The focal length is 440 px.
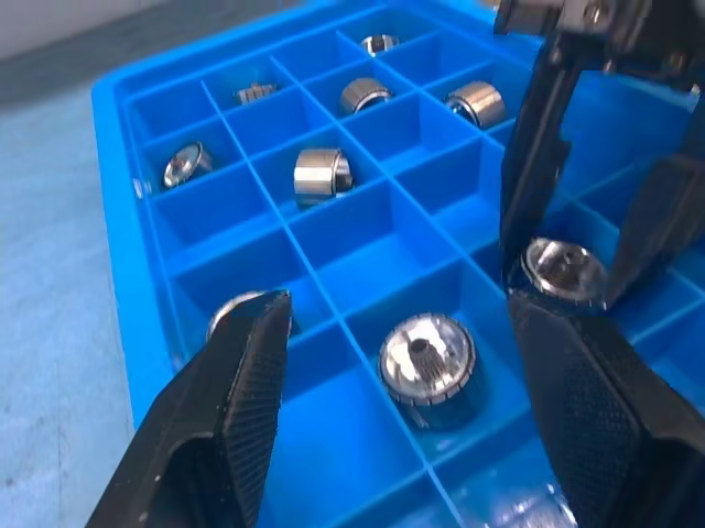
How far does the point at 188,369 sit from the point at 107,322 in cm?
16.9

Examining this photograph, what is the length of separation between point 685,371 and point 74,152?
0.40 m

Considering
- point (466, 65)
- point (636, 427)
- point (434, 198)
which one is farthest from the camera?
point (466, 65)

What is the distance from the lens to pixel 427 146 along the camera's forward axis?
0.25m

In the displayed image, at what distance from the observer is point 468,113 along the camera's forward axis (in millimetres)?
232

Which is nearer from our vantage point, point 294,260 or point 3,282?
point 294,260

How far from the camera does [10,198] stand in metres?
0.31

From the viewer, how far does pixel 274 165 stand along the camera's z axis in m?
0.23

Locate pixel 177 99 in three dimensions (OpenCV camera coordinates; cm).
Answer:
(-11.9, -11.4, 29.1)

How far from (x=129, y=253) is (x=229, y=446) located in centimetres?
12.3

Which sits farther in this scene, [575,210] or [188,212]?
[188,212]

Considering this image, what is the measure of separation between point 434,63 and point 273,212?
0.555ft

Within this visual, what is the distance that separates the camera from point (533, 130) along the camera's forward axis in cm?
15.1

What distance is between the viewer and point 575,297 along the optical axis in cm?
15.2

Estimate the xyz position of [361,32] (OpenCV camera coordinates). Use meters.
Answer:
(0.006, -0.172, 0.314)

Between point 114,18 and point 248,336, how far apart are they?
23.28 inches

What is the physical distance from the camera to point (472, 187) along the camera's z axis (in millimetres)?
223

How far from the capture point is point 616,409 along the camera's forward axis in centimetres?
6.4

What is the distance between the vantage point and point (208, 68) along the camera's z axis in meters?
0.29

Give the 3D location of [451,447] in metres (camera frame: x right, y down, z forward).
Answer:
(0.034, 0.062, 0.149)

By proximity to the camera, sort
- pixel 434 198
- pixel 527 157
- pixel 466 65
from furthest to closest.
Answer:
1. pixel 466 65
2. pixel 434 198
3. pixel 527 157

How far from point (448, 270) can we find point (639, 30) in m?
0.09

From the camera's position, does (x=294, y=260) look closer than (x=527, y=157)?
No
